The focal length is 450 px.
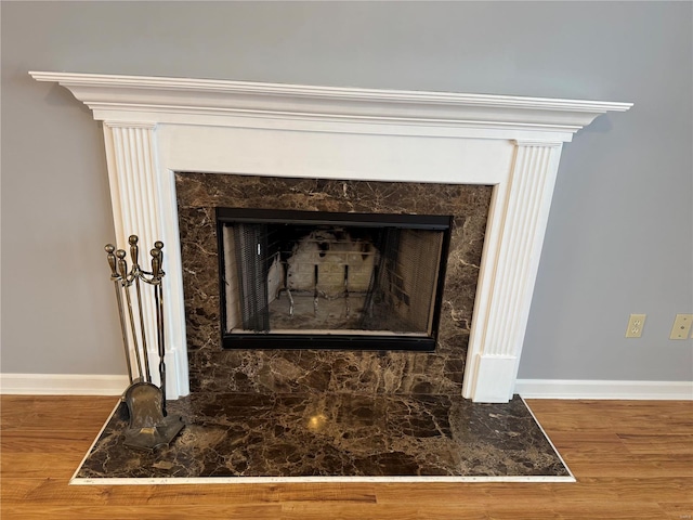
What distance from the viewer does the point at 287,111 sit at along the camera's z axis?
159 cm

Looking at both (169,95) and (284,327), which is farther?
(284,327)

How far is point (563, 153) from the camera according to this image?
1.78 meters

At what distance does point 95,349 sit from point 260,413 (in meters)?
0.77

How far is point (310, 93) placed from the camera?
1.52 metres

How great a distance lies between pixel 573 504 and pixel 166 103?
78.5 inches

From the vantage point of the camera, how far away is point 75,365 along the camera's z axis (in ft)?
6.53

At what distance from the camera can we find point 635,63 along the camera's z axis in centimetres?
168

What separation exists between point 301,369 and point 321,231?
625 millimetres

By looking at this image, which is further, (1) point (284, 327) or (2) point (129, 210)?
(1) point (284, 327)

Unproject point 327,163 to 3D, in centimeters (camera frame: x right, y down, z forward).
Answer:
(-7, -36, 170)

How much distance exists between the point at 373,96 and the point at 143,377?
1413 mm

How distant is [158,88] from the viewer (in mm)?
1492

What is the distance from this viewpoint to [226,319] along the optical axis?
6.48ft

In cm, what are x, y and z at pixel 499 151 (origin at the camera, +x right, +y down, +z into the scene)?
(58, -41, 171)

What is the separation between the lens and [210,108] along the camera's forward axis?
62.2 inches

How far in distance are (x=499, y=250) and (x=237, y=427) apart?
1280mm

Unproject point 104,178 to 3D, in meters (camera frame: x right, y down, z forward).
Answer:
(-0.92, -0.31, 1.72)

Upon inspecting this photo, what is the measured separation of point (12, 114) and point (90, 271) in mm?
632

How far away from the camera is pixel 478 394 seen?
6.75 ft
